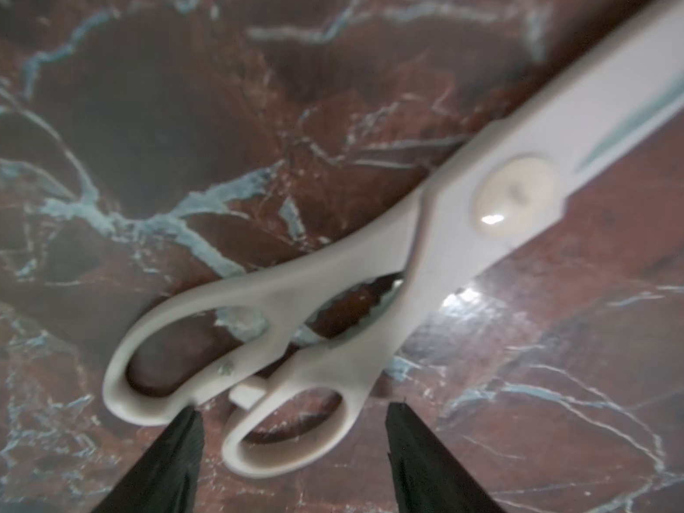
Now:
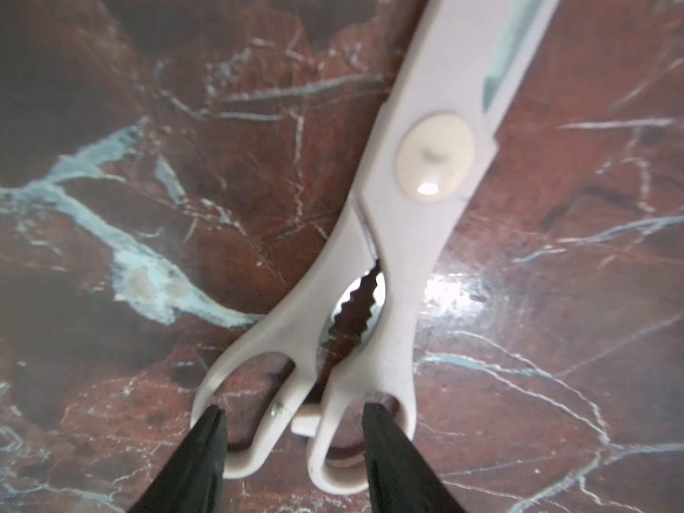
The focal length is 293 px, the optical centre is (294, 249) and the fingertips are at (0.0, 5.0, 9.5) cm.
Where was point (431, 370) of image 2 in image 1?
[505, 399]
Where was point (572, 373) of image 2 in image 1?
[642, 407]
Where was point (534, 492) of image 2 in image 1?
[580, 512]
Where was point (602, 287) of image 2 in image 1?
out of view
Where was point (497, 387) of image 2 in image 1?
[566, 416]
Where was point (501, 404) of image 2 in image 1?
[567, 432]
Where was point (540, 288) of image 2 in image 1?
[629, 330]
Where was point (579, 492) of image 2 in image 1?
out of view
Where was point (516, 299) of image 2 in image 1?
[603, 339]
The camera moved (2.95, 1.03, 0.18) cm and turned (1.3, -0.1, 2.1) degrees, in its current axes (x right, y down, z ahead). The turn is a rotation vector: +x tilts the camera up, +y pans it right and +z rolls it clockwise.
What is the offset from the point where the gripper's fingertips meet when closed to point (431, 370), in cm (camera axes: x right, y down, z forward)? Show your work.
Same point in image 1: (505, 399)
Lens distortion: small
Without the rotation = (505, 399) rotated by (-1.3, 0.1, -2.1) degrees = (514, 400)
Parallax in x = 514 - 431 = 83 px
Pixels from centre = 514 - 294 = 220 px
Depth = (focal length * move right - pixels from centre * move ahead) / parallax = (293 * 2.95 - 220 * 0.18) / 83 = (864.35 - 39.6) / 83 = 824.75 / 83 = 9.9 cm
Right of the camera: about 4.6 cm
Down from the camera: about 3.8 cm
Offset = (right, down, depth) - fingertips = (4.6, 3.8, 9.9) - (0.0, 5.0, 9.5) = (4.6, -1.2, 0.4) cm
Would closing now pinch that exact spot? maybe
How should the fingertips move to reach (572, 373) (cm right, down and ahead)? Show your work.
Same point in image 1: (642, 407)
Lens distortion: small
Without the rotation = (642, 407) rotated by (-1.3, 0.1, -2.1) degrees = (653, 403)
Parallax in x = 653 - 572 = 81 px
Pixels from centre = 653 - 294 = 359 px
Depth = (focal length * move right - pixels from centre * move ahead) / parallax = (293 * 2.95 - 359 * 0.18) / 81 = (864.35 - 64.62) / 81 = 799.73 / 81 = 9.9 cm
Right of the camera: about 9.4 cm
Down from the camera: about 3.9 cm
Offset = (right, down, depth) - fingertips = (9.4, 3.9, 9.9) - (0.0, 5.0, 9.5) = (9.4, -1.1, 0.4) cm
Would closing now pinch that exact spot? no
